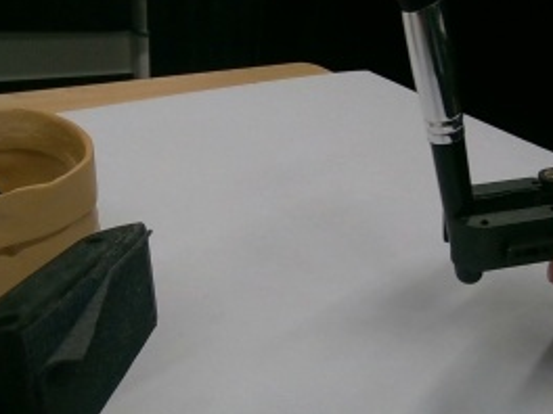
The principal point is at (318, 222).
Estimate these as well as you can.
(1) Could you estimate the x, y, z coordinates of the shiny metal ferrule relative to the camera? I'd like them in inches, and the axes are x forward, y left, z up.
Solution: (5.1, -1.2, 2.2)
